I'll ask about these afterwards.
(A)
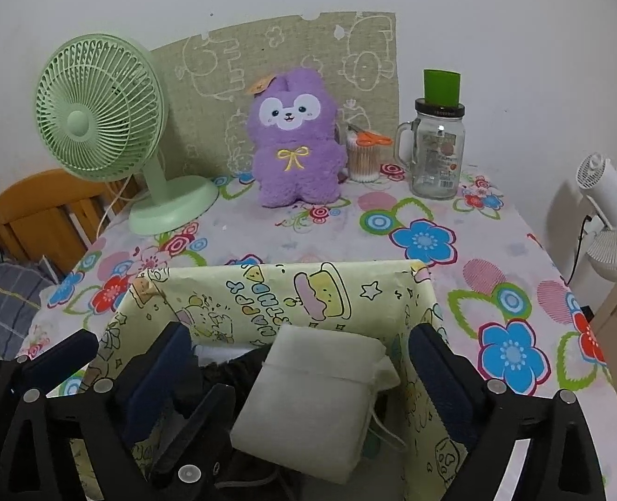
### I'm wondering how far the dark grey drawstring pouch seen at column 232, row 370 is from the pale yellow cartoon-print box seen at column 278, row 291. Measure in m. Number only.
0.067

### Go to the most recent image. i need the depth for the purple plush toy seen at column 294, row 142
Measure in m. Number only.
0.371

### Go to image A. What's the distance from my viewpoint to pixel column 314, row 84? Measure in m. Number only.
0.387

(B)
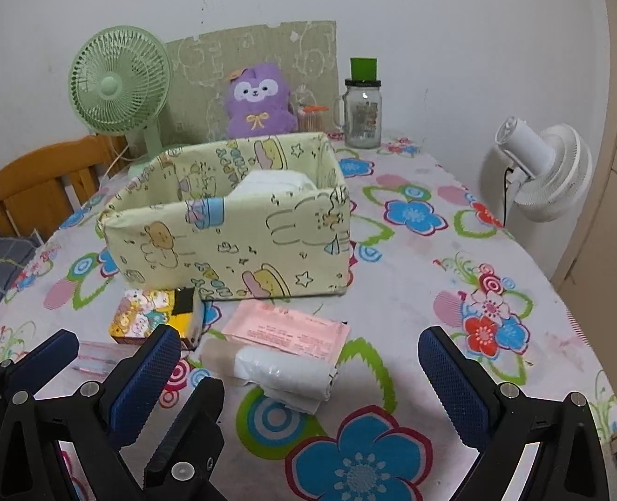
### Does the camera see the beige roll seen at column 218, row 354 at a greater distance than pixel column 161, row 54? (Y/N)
N

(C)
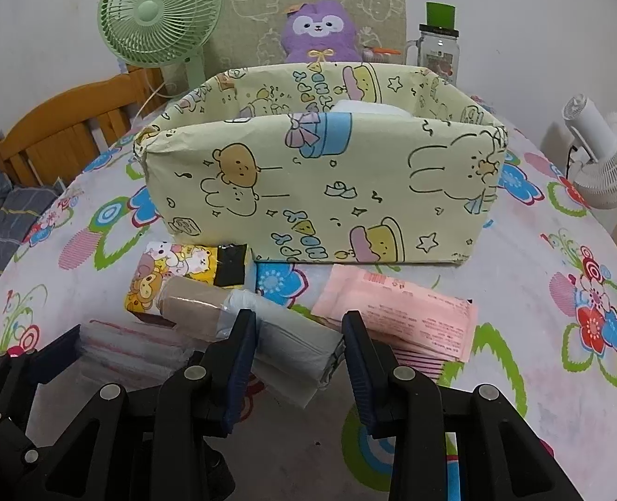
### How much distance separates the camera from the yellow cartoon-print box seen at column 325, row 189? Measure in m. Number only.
0.135

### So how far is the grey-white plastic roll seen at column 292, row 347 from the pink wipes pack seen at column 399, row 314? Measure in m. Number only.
0.065

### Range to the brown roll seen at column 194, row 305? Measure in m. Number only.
0.121

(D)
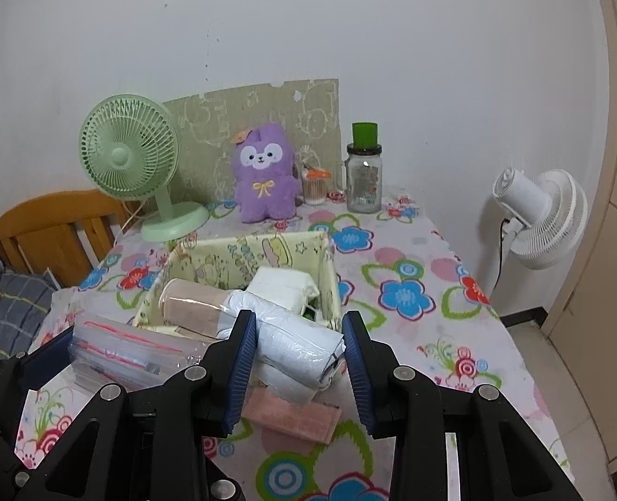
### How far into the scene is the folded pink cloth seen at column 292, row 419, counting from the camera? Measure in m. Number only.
0.237

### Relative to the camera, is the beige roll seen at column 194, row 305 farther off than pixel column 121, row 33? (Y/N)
N

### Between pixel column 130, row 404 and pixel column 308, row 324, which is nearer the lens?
pixel column 130, row 404

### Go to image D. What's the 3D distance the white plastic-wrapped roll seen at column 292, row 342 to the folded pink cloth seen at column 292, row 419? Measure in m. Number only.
0.175

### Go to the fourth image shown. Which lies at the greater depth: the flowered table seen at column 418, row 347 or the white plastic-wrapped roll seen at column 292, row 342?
flowered table

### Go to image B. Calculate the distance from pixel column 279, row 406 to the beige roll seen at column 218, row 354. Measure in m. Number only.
0.054

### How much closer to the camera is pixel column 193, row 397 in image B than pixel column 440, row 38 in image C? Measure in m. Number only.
0.253

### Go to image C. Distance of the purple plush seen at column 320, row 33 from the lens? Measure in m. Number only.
0.387

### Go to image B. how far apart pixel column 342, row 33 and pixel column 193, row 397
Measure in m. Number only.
0.691

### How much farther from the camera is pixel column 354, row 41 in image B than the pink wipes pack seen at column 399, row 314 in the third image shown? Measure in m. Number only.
0.371

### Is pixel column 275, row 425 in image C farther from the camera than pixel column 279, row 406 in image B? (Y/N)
N

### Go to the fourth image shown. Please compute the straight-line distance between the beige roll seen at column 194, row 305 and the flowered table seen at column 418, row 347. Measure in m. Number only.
0.271

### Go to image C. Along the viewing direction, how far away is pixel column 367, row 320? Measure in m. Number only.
0.147

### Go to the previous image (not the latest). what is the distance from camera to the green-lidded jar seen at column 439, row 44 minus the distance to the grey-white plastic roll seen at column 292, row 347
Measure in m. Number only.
0.237

